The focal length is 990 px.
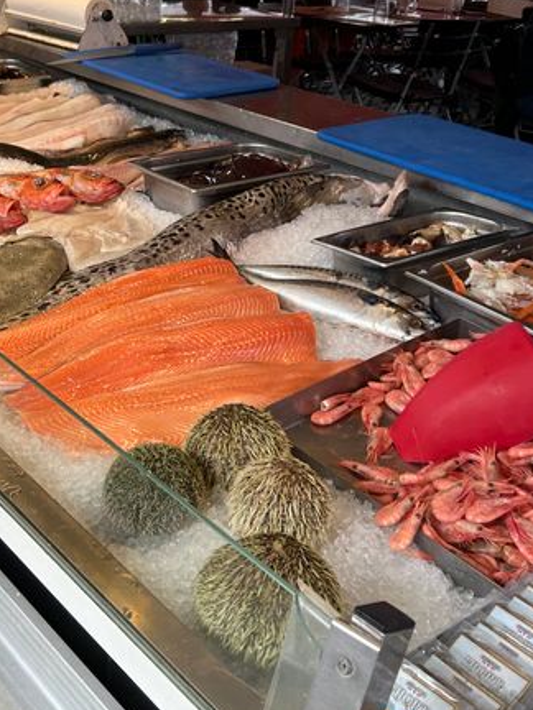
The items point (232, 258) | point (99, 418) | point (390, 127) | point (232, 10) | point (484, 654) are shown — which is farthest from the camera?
point (232, 10)

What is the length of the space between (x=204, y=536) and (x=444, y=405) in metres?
0.77

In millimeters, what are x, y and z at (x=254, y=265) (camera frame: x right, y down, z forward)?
(-33, -228, 2491)

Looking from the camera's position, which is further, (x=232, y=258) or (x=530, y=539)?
(x=232, y=258)

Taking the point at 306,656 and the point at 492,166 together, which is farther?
the point at 492,166

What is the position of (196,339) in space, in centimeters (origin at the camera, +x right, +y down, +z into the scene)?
(-15, -4, 215)

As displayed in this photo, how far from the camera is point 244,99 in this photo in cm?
361

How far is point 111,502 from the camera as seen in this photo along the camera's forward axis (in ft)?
4.72

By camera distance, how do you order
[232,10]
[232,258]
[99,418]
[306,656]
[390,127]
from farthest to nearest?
[232,10] > [390,127] > [232,258] > [99,418] > [306,656]

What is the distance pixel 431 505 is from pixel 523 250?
112 cm

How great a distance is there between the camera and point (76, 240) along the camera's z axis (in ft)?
8.79

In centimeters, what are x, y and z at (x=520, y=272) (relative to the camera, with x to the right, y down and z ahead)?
(61, -21, 247)

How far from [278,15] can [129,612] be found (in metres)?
4.36

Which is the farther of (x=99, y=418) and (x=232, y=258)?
(x=232, y=258)

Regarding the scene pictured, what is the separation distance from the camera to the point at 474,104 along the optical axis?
8.82 m

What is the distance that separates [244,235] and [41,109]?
138 centimetres

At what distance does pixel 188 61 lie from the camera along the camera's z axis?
4.07 meters

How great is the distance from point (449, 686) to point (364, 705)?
211 millimetres

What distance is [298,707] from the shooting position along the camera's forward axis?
113 cm

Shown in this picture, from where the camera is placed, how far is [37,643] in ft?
5.14

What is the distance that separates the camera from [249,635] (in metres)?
1.19

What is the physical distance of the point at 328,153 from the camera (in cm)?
321

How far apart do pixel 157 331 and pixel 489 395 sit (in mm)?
721
